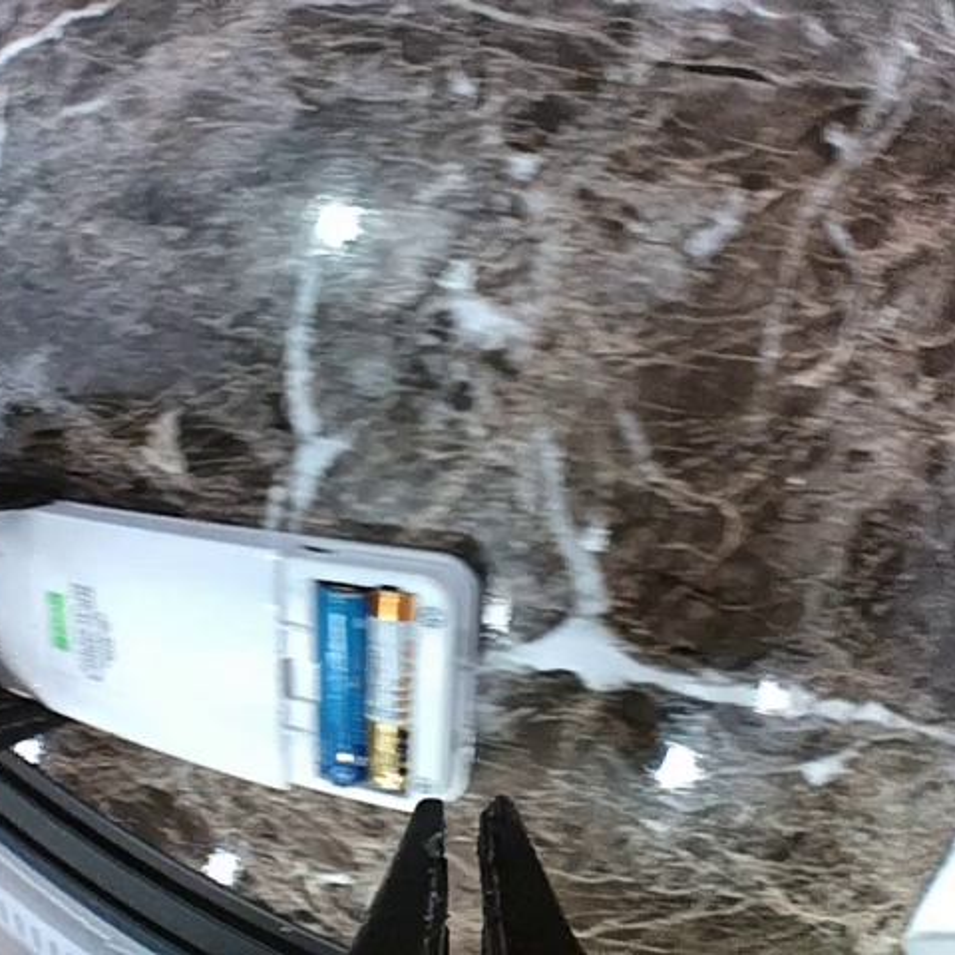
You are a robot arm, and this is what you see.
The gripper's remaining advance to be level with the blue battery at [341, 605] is 4 centimeters.
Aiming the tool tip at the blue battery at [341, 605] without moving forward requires 2 centimeters left and 1 centimeter up.
